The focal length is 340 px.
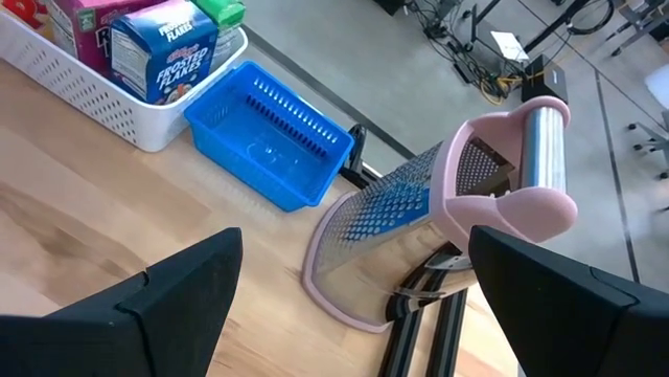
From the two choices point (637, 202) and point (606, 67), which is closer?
point (637, 202)

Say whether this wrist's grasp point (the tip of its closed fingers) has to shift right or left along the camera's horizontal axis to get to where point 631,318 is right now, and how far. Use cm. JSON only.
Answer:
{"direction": "right", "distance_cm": 3.9}

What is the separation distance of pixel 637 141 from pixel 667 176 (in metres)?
0.43

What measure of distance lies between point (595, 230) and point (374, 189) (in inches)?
105.94

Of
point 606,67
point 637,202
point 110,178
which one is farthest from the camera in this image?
point 606,67

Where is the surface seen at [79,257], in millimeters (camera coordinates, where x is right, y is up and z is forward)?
(-205, -58, 272)

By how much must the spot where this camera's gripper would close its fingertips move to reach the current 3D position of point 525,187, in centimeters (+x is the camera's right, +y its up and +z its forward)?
(10.2, 1.7, 8.8)

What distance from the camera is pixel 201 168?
35.5 centimetres

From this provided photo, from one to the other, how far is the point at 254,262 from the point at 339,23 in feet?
6.94

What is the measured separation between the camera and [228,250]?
0.303ft

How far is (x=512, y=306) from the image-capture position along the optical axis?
0.283 ft

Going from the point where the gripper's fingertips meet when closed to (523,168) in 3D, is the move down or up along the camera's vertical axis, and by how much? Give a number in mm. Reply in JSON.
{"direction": "up", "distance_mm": 30}

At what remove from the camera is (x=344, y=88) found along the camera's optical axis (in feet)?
6.13

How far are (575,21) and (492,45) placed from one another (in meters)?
0.56

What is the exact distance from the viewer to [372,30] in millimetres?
2273

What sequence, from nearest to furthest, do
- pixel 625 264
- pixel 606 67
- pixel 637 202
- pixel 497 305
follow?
1. pixel 497 305
2. pixel 625 264
3. pixel 637 202
4. pixel 606 67

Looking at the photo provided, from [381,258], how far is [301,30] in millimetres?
1903

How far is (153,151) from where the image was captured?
33.1 cm

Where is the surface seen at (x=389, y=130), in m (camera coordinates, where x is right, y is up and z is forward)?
(0.311, 0.304, 1.876)

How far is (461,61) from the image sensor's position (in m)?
2.62

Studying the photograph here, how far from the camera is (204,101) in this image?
1.056 feet

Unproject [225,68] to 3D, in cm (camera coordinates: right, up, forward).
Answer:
(-10.3, 11.2, 32.5)

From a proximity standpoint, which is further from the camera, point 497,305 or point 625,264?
point 625,264

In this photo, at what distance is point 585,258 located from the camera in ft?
7.01

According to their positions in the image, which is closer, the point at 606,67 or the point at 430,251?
the point at 430,251

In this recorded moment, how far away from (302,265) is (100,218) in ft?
0.62

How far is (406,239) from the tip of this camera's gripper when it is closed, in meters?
0.16
